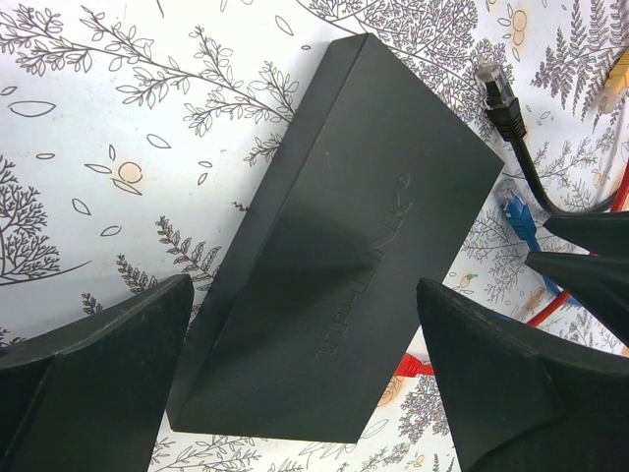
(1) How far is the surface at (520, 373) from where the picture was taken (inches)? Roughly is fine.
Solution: 3 in
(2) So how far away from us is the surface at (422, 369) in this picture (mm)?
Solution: 225 mm
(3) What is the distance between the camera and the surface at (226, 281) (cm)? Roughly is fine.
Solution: 15 cm
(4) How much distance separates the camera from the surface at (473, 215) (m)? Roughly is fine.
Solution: 0.19 m
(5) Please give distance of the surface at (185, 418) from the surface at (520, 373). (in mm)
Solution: 116 mm
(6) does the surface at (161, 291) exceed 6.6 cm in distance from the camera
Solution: yes
